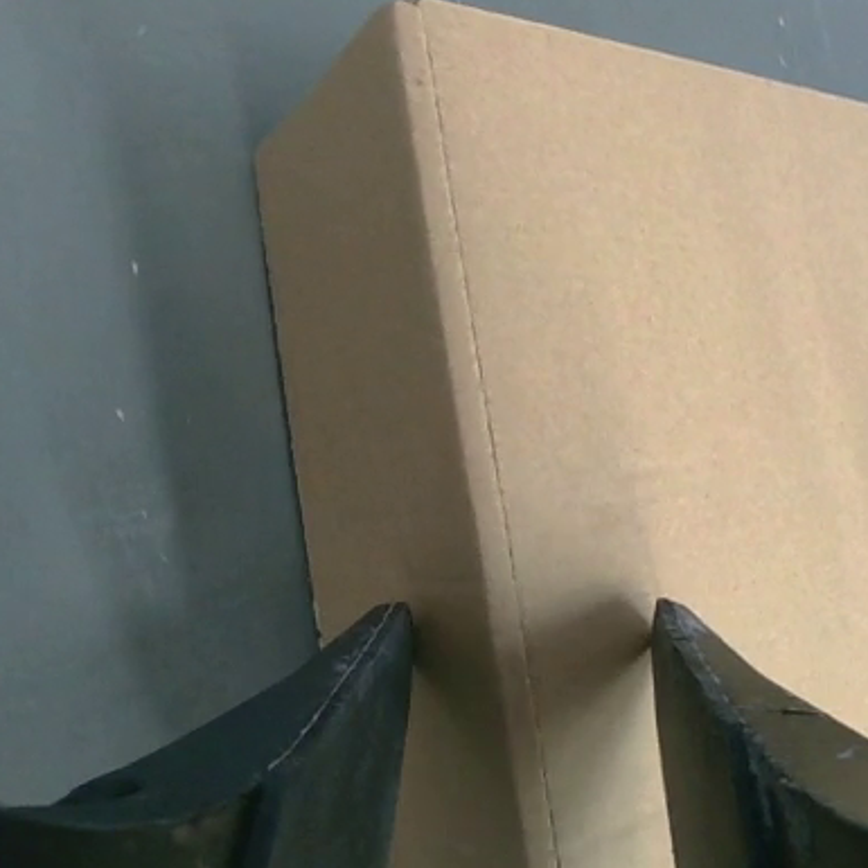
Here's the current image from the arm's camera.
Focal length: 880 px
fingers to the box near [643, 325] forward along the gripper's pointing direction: 0.04 m
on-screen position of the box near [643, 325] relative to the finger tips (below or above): above
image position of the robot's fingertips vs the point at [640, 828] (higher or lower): higher
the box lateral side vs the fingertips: right
